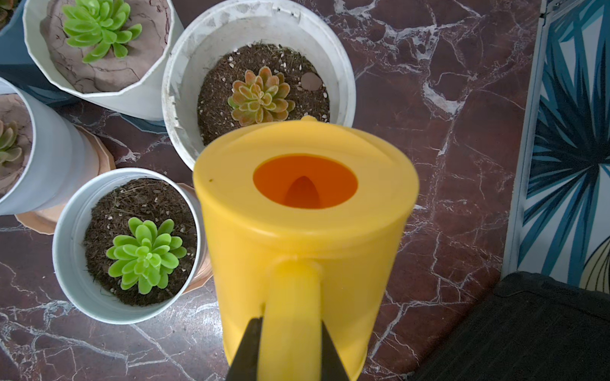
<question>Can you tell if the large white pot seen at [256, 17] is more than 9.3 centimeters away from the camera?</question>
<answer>Yes</answer>
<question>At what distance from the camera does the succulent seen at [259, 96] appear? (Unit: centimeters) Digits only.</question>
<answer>23.8</answer>
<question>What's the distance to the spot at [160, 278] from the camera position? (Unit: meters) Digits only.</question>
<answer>0.232</answer>
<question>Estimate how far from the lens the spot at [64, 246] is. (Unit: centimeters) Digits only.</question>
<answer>22.2</answer>
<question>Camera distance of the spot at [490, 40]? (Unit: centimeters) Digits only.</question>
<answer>40.2</answer>
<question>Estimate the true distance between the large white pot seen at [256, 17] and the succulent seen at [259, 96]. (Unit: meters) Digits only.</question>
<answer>0.066</answer>
